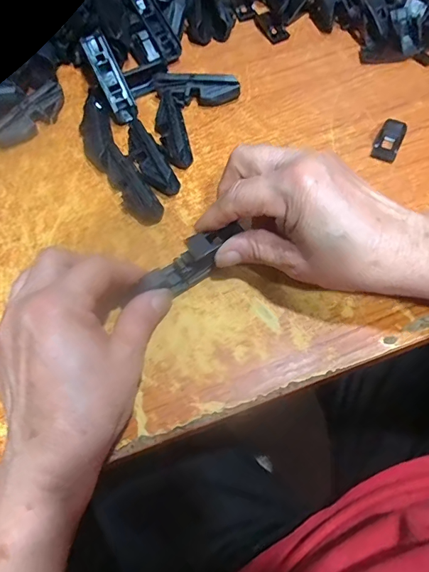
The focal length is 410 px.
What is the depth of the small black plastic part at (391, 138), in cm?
32.7
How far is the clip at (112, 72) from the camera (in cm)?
34.4
